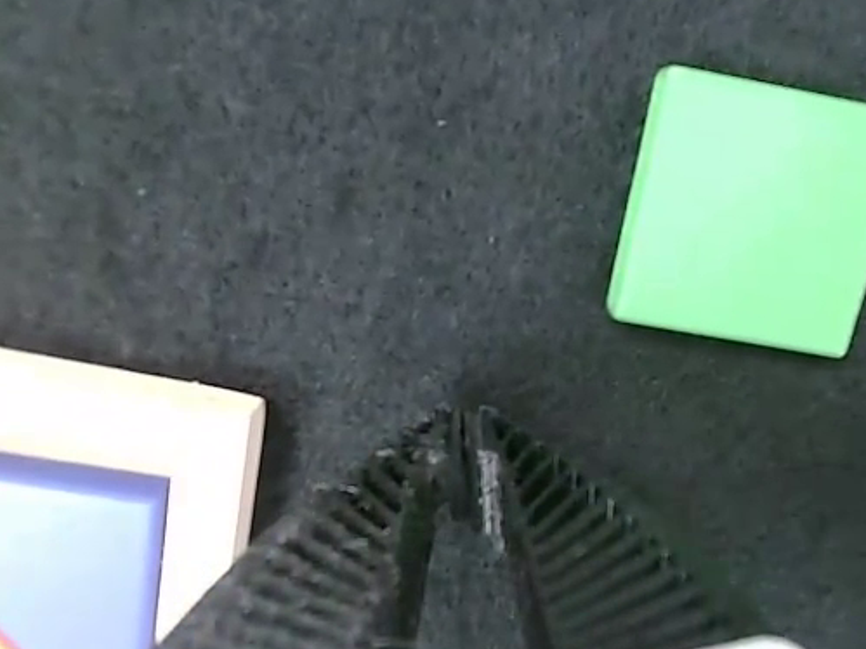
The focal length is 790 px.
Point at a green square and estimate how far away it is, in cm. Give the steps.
Pixel: (761, 209)
Edges: (735, 340), (787, 87)
Size in pixels = sqrt((787 - 735)**2 + (340 - 87)**2) = 258 px
Physical size ~ 3.6 cm
Depth = focal length * physical size / size in pixels = 790 * 3.6 / 258 = 11.0 cm
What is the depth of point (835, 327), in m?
0.116
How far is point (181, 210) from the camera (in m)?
0.118
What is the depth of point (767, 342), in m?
0.116
